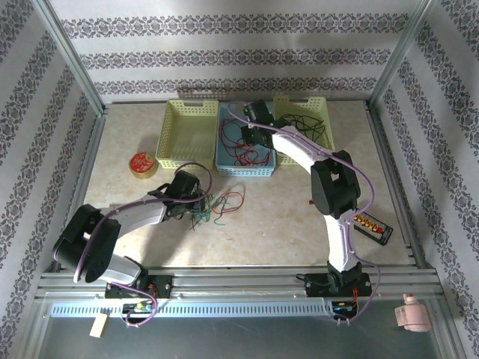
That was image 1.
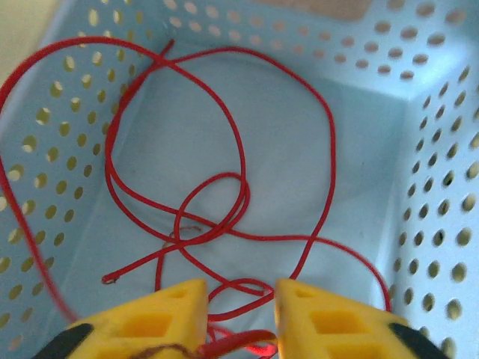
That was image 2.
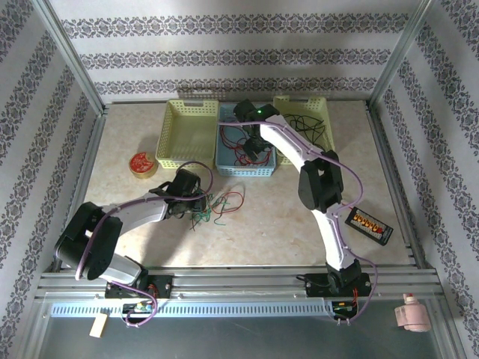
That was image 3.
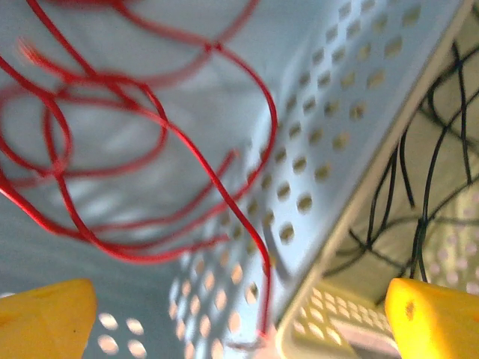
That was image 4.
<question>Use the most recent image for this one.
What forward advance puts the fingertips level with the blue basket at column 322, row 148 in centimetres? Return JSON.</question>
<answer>{"value_cm": 5.4}</answer>
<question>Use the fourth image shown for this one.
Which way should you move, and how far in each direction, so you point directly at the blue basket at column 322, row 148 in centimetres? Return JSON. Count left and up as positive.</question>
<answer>{"left_cm": -3.6, "up_cm": 2.9}</answer>
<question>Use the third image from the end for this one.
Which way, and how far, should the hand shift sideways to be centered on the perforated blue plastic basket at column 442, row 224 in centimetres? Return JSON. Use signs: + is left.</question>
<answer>{"left_cm": -9.6}</answer>
